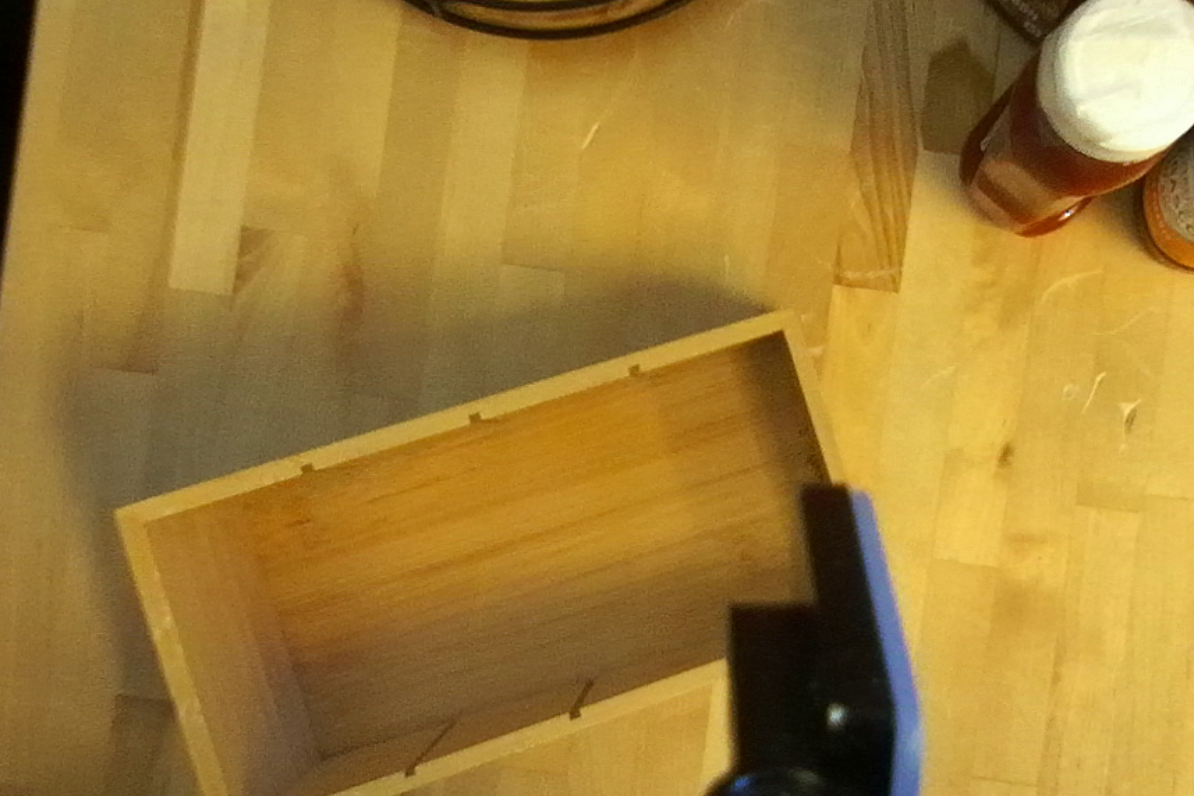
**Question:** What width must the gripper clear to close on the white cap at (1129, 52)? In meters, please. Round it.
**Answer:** 0.06 m

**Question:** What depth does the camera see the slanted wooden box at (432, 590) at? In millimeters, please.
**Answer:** 614 mm

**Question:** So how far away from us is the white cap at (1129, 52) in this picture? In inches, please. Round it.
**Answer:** 18 in

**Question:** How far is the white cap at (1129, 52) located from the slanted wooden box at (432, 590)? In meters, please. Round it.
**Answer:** 0.34 m

